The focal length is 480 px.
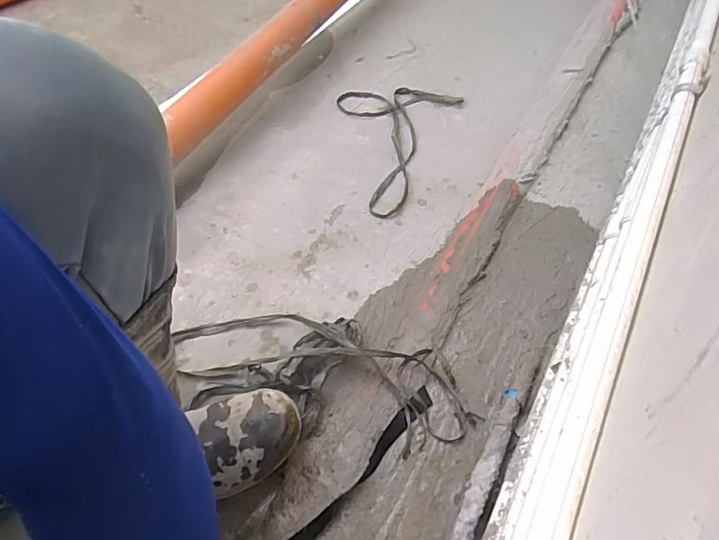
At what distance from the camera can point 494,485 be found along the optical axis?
55.1 centimetres

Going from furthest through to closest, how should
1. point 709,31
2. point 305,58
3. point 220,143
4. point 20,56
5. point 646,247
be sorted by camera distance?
point 305,58, point 220,143, point 709,31, point 646,247, point 20,56

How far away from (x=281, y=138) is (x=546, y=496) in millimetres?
863

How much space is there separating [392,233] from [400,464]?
39.1 centimetres

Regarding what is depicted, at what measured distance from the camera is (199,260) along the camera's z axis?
83.1 cm

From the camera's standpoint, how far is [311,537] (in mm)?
562

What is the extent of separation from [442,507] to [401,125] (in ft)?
2.434

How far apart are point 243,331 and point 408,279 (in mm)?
272

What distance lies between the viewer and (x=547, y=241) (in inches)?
32.12

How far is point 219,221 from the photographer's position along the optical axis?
879 mm

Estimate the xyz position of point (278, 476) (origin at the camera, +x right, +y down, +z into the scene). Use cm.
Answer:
(-10.0, 25.5, 59.7)

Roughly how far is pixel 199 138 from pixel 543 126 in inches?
26.93

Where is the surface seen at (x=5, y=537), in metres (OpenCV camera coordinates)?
(-0.423, 0.319, 0.578)

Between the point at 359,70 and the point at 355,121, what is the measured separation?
178 millimetres

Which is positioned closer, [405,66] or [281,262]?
[281,262]

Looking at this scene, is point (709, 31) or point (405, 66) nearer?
point (709, 31)

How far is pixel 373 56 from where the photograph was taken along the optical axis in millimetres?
1203

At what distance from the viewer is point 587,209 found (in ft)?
2.824

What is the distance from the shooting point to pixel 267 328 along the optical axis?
2.412 ft

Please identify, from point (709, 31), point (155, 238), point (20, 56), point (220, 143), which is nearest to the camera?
point (20, 56)

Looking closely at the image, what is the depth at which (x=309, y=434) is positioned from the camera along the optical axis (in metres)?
0.638

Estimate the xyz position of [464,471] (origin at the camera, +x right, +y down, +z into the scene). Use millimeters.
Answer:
(129, 248, 596)

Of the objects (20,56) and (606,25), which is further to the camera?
(606,25)
